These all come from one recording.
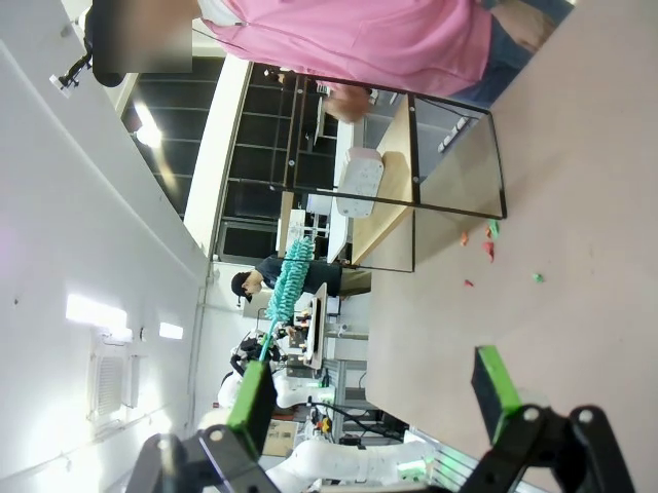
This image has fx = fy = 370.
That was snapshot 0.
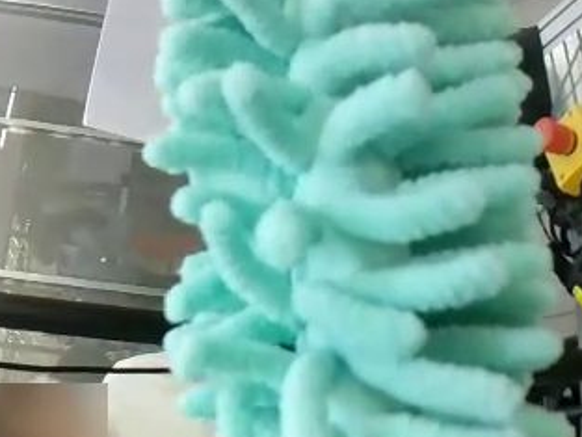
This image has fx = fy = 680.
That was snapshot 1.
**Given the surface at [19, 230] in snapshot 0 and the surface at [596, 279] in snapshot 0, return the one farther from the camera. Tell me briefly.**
The surface at [19, 230] in snapshot 0, I'd say.

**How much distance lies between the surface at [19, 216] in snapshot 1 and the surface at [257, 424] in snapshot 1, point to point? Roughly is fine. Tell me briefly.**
Roughly 2.6 meters.

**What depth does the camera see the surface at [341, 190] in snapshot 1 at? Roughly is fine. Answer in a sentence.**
Its depth is about 0.1 meters.

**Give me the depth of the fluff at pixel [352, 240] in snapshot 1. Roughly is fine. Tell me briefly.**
Around 0.1 meters.

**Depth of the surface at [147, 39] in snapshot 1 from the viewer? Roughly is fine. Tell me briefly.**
About 0.7 meters.

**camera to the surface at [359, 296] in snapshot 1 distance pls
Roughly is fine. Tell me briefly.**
0.1 meters.

